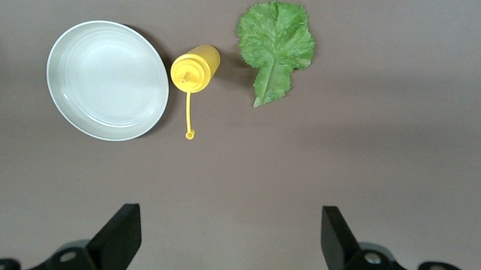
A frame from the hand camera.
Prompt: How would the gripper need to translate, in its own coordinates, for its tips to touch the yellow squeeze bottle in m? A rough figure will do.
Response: 0.06 m to the left, 0.07 m up, 0.20 m forward

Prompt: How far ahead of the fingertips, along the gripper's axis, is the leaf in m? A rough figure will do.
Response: 0.33 m

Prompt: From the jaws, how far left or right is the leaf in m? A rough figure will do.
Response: 0.05 m to the right

